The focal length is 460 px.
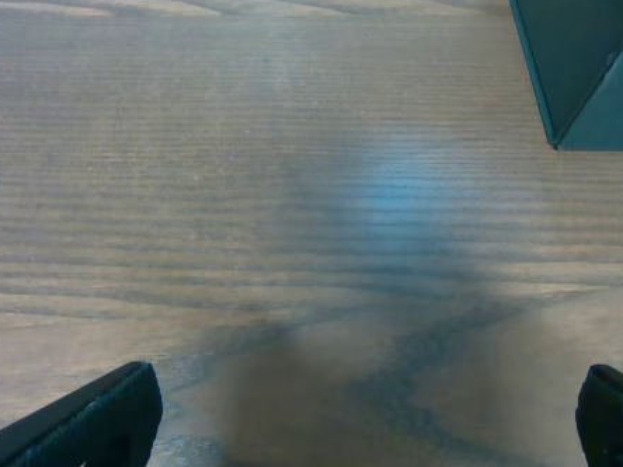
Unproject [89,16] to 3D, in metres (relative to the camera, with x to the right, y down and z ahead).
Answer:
(-0.126, -0.124, 0.272)

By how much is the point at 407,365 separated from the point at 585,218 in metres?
0.111

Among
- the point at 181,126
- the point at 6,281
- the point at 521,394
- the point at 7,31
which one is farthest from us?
the point at 7,31

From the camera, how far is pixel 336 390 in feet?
0.564

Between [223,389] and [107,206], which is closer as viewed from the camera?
[223,389]

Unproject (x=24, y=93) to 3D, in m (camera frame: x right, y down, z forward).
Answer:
(-0.144, -0.071, 0.246)

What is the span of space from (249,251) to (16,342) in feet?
0.303

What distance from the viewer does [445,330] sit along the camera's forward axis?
180mm

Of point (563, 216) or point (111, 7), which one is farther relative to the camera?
point (111, 7)

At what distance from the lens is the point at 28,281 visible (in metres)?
0.198

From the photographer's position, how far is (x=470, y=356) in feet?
0.573

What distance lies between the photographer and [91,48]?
259mm

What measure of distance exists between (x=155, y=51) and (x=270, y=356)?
18.0 cm

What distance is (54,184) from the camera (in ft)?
0.719

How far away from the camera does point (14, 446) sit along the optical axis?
66 millimetres

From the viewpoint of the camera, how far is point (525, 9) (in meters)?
0.248

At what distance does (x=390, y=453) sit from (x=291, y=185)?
12.0cm

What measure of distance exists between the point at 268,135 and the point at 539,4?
0.530ft

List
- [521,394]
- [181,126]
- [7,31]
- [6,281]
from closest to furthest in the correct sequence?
[521,394]
[6,281]
[181,126]
[7,31]

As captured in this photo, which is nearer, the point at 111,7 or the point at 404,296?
the point at 404,296

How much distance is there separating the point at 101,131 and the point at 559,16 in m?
0.231

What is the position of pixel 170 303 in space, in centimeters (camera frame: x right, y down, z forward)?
(-5.6, 2.8, 19.1)

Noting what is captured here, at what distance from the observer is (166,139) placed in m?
0.229
